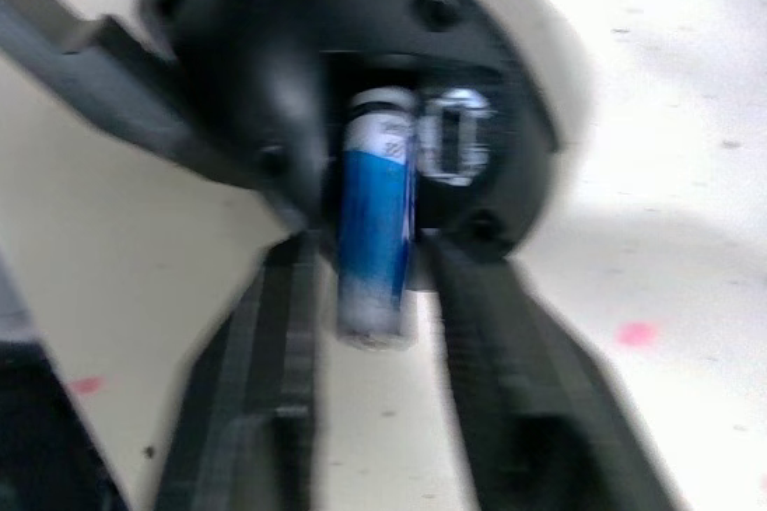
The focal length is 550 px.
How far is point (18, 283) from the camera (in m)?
0.147
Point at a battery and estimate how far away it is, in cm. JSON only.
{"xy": [373, 231], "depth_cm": 9.4}
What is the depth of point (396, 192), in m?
0.095
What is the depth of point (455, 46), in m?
0.095
